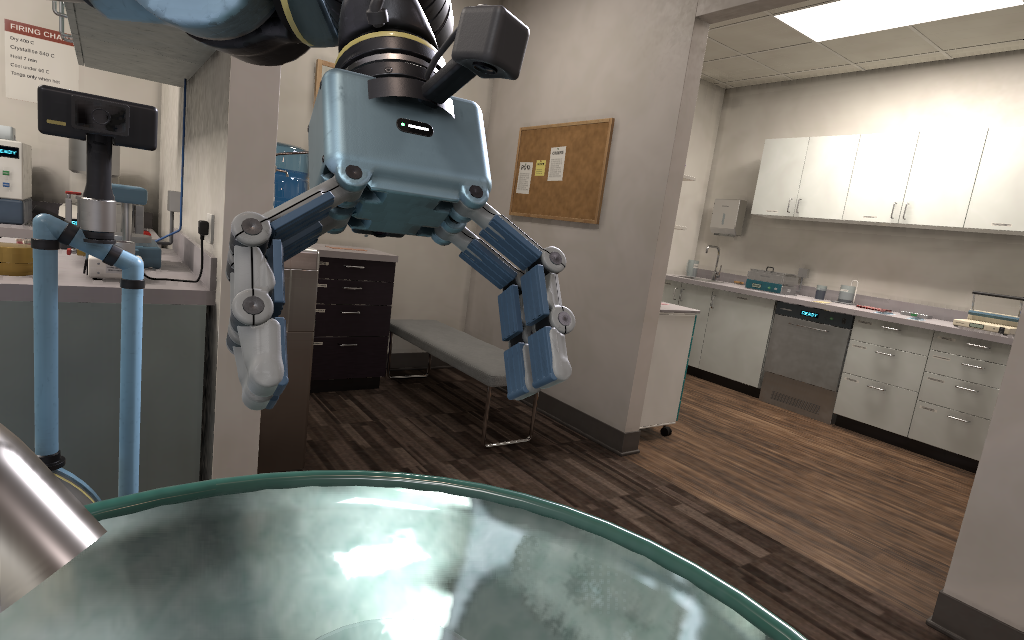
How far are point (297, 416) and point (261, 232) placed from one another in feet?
7.769

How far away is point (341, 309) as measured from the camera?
3.437m

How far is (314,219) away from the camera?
259 mm

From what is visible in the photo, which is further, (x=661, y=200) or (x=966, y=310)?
(x=966, y=310)

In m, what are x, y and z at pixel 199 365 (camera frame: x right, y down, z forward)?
(-0.861, 0.125, 1.560)

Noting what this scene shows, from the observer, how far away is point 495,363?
121.09 inches

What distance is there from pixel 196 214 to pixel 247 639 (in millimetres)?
1880

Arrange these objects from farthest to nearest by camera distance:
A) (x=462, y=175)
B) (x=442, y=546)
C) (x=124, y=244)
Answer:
(x=124, y=244) > (x=442, y=546) > (x=462, y=175)

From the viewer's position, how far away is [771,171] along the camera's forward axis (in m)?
4.974

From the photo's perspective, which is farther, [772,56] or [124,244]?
[772,56]

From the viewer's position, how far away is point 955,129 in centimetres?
419.1

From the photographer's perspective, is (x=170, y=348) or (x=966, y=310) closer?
(x=170, y=348)

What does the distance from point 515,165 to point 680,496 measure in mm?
2417

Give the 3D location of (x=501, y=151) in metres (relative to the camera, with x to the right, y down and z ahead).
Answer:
(-0.077, -1.231, 4.137)

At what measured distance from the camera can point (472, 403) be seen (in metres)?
3.725

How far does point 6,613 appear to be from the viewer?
0.277m

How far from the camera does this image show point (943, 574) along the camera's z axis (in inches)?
91.91

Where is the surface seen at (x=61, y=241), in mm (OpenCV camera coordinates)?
(-740, -129, 931)

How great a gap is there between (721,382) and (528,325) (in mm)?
5229

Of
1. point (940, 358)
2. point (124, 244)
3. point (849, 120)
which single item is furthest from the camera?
point (849, 120)

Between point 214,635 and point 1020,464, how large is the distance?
2.316m

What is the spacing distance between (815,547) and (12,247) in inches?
116.17

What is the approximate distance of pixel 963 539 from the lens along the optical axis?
75.01 inches
